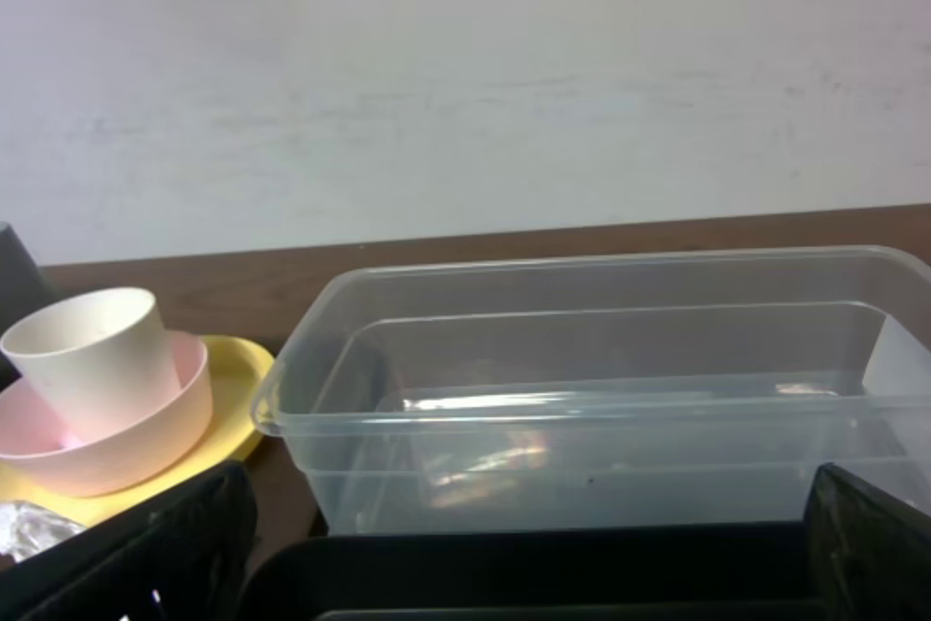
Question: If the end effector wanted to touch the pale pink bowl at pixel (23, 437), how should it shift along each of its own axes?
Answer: Left 27.8 cm / down 12.2 cm / forward 17.6 cm.

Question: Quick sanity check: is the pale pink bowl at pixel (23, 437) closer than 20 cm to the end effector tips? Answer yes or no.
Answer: No.

